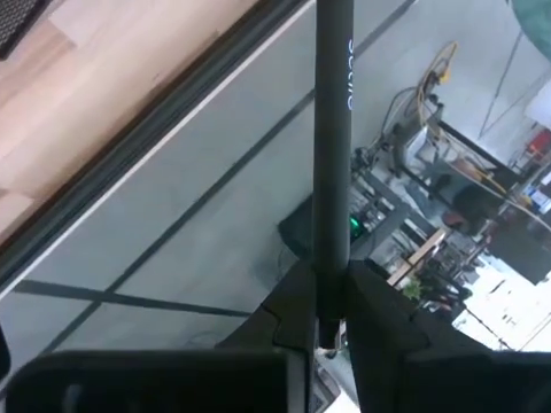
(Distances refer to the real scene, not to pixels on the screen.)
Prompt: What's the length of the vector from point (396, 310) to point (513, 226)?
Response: ~3013 mm

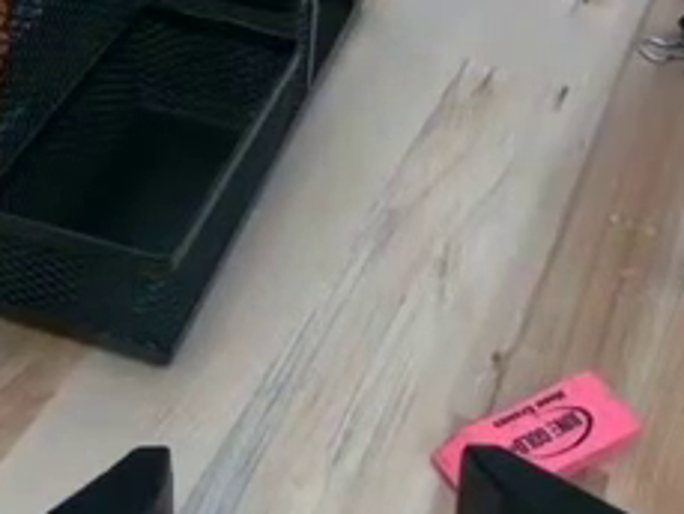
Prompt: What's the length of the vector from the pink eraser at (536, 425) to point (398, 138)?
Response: ~126 mm

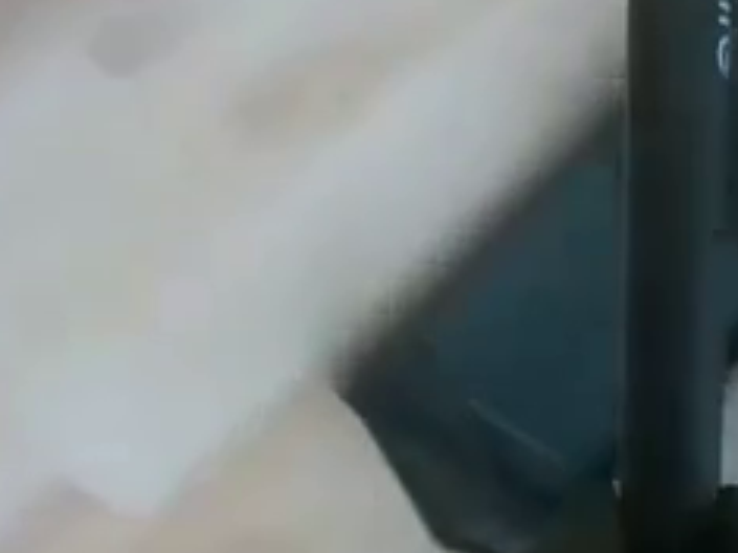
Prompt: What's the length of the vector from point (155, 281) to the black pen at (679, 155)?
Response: ~137 mm

